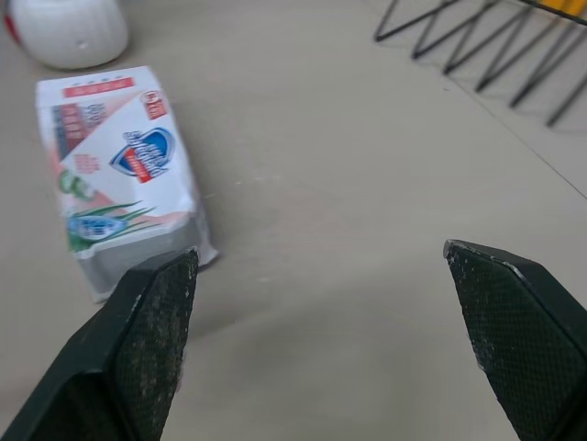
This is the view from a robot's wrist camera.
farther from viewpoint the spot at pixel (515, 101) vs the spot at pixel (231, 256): The spot at pixel (515, 101)
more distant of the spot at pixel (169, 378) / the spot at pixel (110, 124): The spot at pixel (110, 124)
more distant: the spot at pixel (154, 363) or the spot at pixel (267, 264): The spot at pixel (267, 264)
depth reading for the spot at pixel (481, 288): 8.5 cm
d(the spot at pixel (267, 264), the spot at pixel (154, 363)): 11.9 cm
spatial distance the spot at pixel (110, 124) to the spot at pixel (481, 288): 16.8 cm
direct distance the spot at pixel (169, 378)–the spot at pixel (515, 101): 34.3 cm
